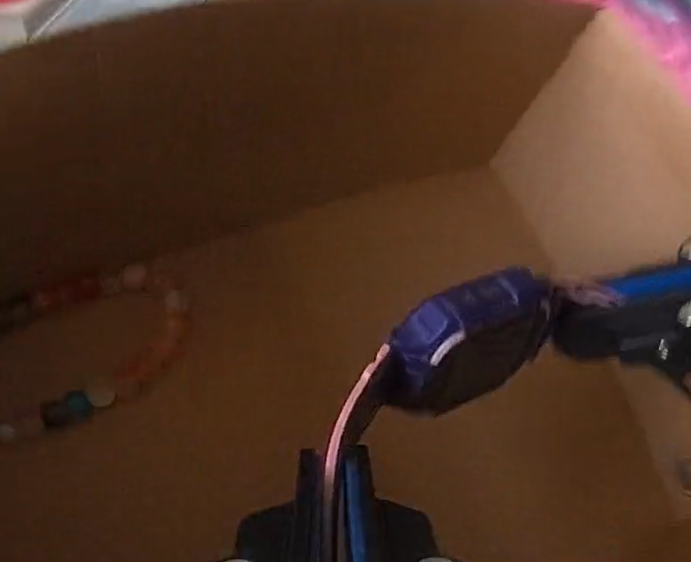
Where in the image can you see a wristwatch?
(467, 342)

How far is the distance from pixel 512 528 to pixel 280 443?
98 millimetres

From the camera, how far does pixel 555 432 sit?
21.6 cm

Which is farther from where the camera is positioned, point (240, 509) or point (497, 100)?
point (497, 100)

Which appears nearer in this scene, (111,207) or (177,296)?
(111,207)

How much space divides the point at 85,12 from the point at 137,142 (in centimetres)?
19.1

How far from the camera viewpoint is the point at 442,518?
186 millimetres

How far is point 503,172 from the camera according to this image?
272 millimetres

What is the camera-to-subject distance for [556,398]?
0.224m

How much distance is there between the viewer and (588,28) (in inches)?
7.66

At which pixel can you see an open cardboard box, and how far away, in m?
[107,110], 0.124 m

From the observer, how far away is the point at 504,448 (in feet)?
0.677

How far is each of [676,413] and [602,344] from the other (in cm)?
11.2

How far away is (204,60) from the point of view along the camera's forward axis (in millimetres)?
128

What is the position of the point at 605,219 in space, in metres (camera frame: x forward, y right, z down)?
(0.226, 0.117, -0.030)

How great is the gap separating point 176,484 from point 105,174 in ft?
0.334

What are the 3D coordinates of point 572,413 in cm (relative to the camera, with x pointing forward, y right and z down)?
(22.3, 10.1, 5.7)

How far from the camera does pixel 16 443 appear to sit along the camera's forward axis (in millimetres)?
156

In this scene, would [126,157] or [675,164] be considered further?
[675,164]
